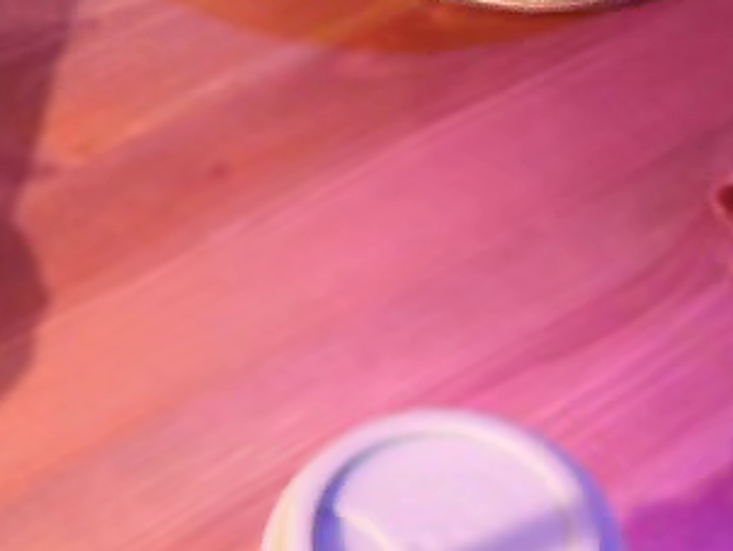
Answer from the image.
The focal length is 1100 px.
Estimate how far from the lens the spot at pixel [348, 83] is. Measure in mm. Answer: ~374 millimetres
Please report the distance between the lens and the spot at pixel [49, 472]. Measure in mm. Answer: ~307 millimetres
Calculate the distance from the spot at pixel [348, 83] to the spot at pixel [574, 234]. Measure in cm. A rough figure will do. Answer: ~9 centimetres
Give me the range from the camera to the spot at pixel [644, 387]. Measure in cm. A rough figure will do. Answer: ~31 centimetres
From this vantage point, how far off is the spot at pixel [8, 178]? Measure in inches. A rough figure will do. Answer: ~14 inches
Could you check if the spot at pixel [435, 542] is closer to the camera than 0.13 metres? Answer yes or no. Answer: yes
